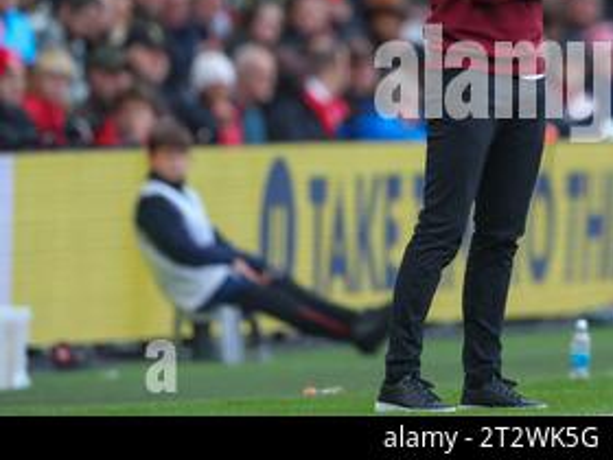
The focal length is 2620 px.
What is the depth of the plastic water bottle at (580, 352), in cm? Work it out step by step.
Edge pixels: (580, 318), (579, 378)
Real span ≈ 30.4 cm
Span in the image = √((580 − 579)² + (378 − 318)²) = 60 px
Distance = focal length × real span ÷ span in the image = 2620 × 30.4 ÷ 60 = 1327.5 cm
